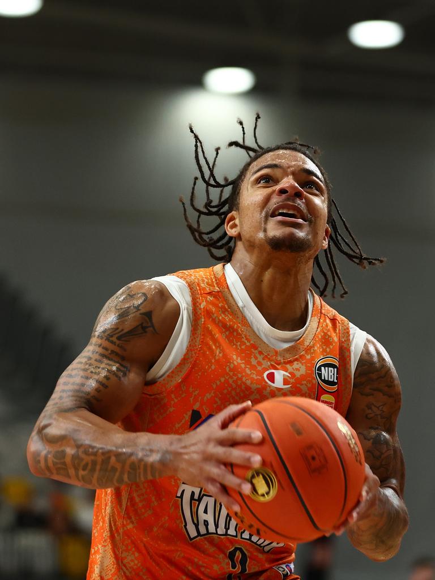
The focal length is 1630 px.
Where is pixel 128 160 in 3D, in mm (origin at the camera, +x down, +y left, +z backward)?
(-1548, 1060, -19469)

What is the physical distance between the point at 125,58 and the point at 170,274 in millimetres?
14223

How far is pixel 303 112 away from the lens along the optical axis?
20.1 meters

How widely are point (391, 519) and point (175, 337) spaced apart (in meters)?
1.00

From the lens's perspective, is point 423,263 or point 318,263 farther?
point 423,263

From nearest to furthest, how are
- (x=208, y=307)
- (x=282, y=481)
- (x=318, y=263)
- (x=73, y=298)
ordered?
(x=282, y=481)
(x=208, y=307)
(x=318, y=263)
(x=73, y=298)

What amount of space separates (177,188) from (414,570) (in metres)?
6.29

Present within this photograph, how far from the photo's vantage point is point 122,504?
19.6ft

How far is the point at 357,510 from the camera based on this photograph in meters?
4.84

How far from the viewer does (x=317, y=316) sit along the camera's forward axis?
6.67 m

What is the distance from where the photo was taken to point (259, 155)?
7258 millimetres

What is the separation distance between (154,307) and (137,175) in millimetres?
13711

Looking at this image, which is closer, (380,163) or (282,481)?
(282,481)

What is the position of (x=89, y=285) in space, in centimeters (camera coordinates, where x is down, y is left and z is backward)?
(-6, 150, -1898)

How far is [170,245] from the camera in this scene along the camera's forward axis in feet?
63.4

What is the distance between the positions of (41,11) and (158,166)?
2303 mm

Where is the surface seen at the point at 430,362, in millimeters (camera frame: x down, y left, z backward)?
(870, -2543, -19469)

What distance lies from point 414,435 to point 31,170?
214 inches

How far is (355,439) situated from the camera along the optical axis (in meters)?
4.91

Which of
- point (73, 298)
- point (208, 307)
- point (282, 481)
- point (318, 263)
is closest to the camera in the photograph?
point (282, 481)

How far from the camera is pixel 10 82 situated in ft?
64.3

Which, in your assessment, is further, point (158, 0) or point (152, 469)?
point (158, 0)

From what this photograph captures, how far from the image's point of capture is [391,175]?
65.8 ft
